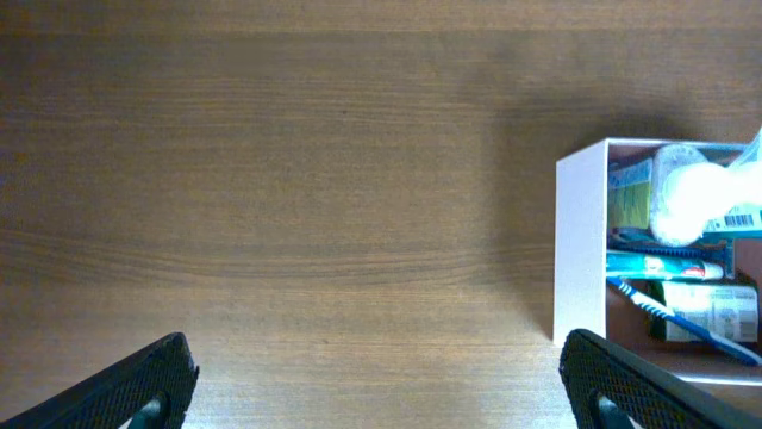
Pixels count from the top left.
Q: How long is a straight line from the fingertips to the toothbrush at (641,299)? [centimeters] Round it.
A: 37
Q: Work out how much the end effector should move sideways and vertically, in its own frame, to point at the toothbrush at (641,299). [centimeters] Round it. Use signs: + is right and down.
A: (25, 16)
